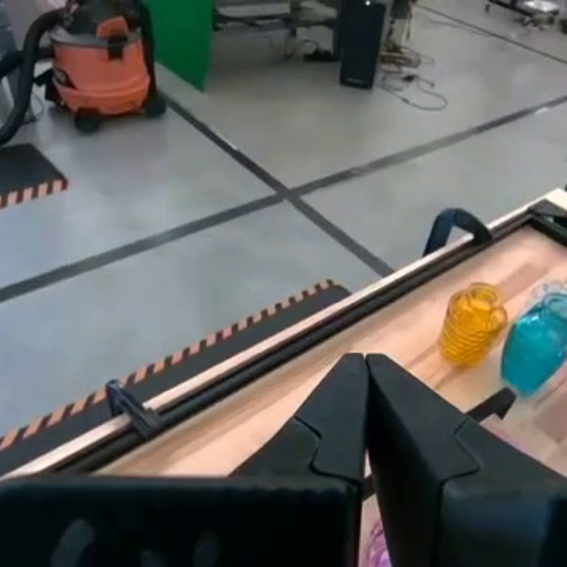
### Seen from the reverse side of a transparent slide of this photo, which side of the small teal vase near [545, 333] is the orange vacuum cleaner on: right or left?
right

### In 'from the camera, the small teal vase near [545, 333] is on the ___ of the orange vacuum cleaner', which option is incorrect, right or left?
left

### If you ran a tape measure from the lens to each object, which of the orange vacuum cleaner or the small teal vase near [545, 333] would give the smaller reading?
the small teal vase

